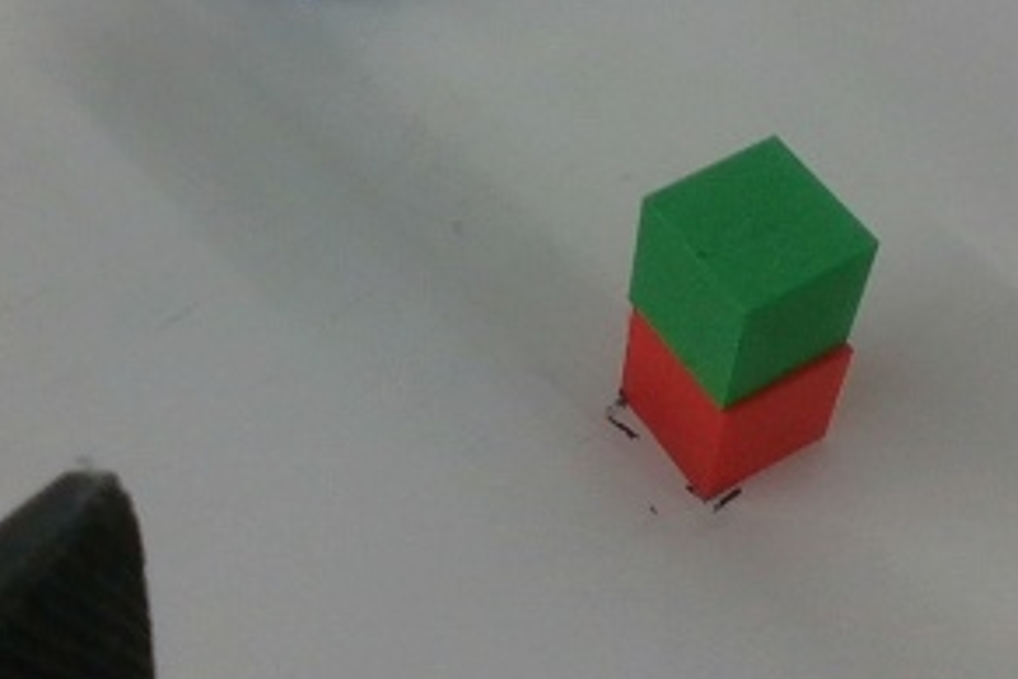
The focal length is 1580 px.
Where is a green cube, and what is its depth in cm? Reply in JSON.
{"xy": [750, 264], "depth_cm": 44.0}
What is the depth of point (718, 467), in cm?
49.2
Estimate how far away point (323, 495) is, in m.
0.499
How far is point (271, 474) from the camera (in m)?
0.502
